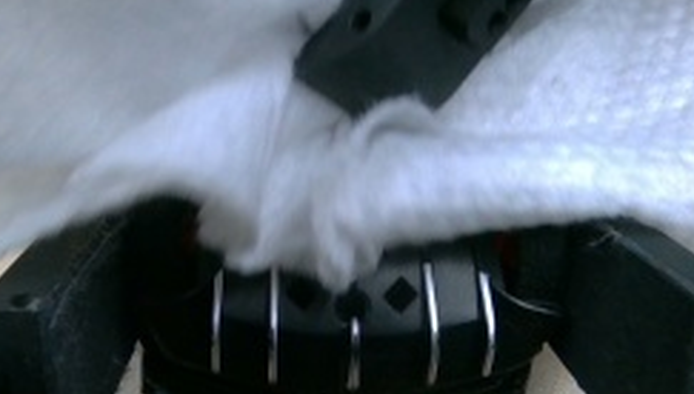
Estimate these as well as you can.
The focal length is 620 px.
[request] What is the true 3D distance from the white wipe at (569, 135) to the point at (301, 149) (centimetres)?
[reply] 3.8 cm.
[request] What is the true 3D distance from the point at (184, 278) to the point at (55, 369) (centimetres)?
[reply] 2.3 cm.
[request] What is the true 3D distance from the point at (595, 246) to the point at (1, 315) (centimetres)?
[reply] 7.0 cm.
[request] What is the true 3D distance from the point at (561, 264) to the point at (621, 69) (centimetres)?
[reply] 3.2 cm.
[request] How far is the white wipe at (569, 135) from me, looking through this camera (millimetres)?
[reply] 91 mm.
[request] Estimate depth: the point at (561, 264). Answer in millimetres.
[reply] 86 mm.
